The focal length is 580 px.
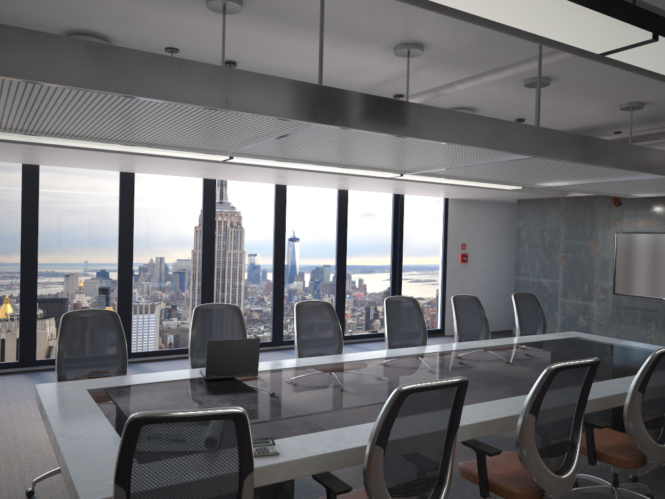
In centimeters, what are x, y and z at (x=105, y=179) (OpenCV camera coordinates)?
(-299, -92, 758)

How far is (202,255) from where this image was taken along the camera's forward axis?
27.2 ft

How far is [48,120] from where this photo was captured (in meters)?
3.02

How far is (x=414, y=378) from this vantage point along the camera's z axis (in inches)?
163

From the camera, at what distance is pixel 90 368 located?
412 centimetres

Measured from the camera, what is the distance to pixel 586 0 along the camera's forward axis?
5.89 feet

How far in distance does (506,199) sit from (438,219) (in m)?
1.25

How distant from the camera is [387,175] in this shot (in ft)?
20.9

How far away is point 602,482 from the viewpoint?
3837 millimetres

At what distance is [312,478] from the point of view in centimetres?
416

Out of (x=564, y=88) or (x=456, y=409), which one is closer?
(x=456, y=409)

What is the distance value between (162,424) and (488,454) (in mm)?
1808

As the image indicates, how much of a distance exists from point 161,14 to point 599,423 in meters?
4.09

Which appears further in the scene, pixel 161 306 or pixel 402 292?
pixel 402 292

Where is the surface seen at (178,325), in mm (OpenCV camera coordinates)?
(-2183, 1071, 8153)

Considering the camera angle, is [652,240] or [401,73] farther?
[652,240]

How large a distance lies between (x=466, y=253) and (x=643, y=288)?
10.8ft

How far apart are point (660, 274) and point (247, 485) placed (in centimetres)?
778

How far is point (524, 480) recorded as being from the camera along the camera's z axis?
3116mm

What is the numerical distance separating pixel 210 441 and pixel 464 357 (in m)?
3.34

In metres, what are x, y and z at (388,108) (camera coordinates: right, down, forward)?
(0.30, -0.75, 3.05)

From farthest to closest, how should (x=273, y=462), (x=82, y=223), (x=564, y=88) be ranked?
(x=82, y=223) → (x=564, y=88) → (x=273, y=462)

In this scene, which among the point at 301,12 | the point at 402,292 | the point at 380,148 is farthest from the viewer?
the point at 402,292
